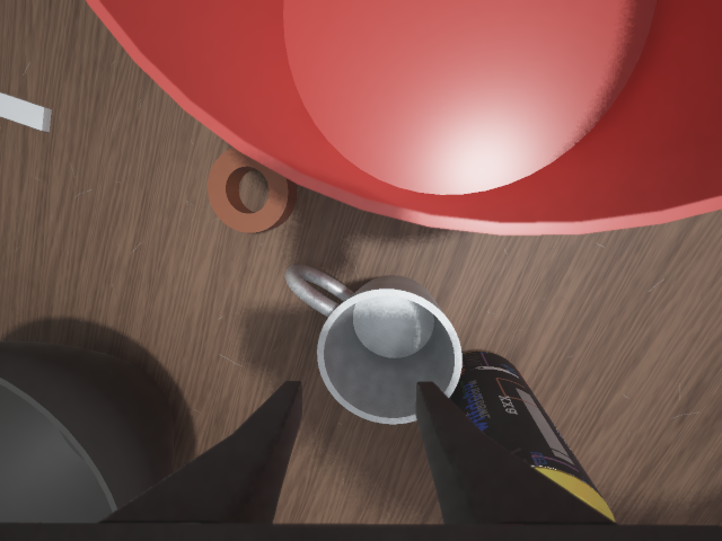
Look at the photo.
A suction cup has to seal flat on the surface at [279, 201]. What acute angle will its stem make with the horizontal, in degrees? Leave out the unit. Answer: 90
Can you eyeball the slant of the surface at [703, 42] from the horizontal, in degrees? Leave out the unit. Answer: 85
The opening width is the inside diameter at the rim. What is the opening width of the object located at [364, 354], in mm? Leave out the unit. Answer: 74
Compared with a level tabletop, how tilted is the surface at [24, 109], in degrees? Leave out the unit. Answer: 0
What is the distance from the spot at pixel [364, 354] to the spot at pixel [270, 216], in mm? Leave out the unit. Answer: 121
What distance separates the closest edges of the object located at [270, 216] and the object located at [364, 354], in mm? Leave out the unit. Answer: 35
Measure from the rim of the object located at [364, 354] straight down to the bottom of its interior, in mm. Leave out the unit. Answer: 66
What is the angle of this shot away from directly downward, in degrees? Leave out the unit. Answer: 13
